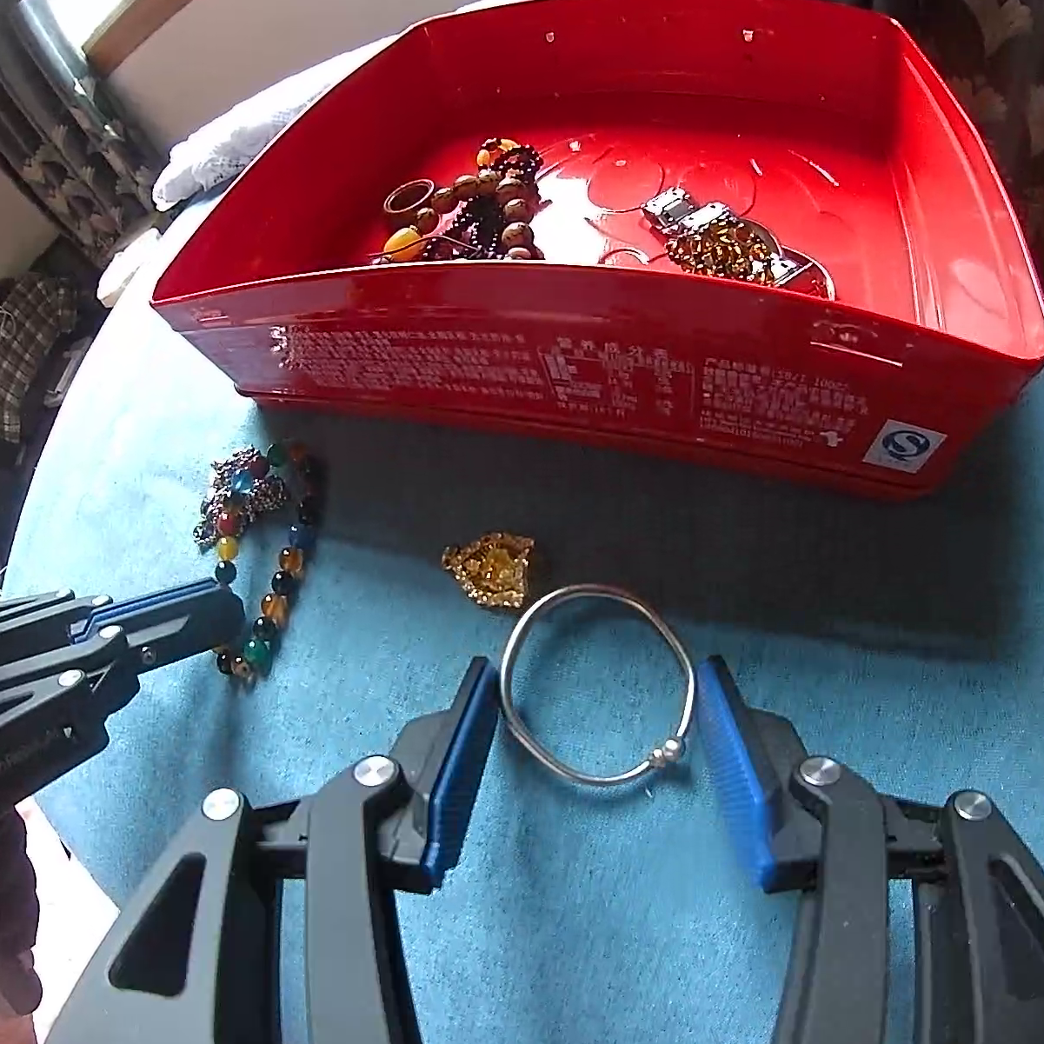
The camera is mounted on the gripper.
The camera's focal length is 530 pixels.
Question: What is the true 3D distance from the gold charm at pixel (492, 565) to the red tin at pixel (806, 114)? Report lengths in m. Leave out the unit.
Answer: 0.264

